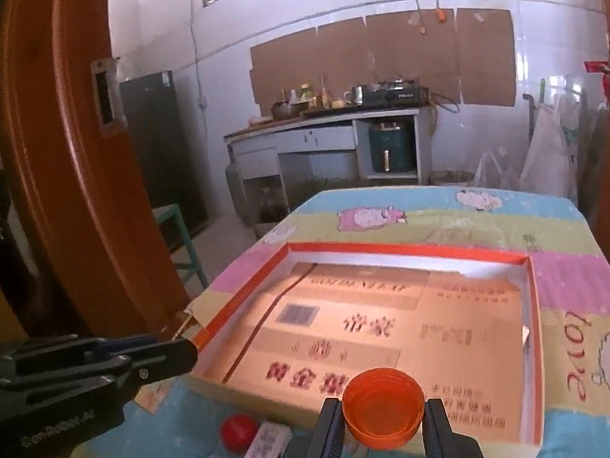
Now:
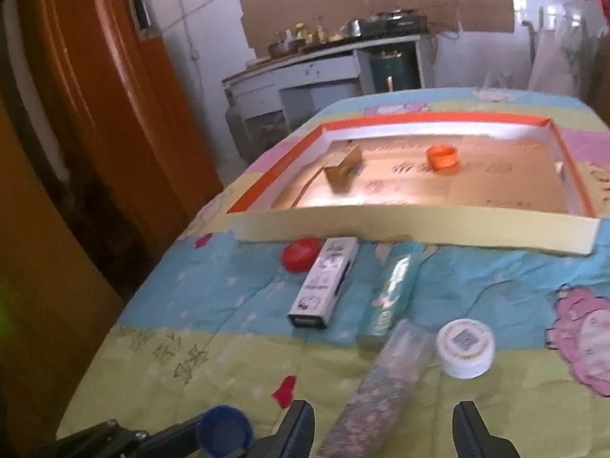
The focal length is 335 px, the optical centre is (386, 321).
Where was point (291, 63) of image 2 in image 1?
[291, 128]
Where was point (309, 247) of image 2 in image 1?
[245, 430]
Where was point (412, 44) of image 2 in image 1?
[411, 118]
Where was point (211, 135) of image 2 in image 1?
[211, 187]
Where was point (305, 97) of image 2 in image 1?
[303, 162]
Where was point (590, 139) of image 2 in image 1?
[572, 269]
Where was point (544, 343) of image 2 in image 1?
out of view
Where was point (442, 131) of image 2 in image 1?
[409, 265]
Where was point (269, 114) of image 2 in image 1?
[266, 177]
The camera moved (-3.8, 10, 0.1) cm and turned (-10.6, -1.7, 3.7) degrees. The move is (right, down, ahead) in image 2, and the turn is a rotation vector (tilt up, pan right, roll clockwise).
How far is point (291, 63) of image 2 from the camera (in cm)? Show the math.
In image 1: (291, 128)
Lens distortion: too large to triangulate
Depth by eye ≈ 136.5 cm
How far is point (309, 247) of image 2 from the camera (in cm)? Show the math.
In image 1: (245, 430)
Lens distortion: too large to triangulate
Depth by eye ≈ 24.1 cm
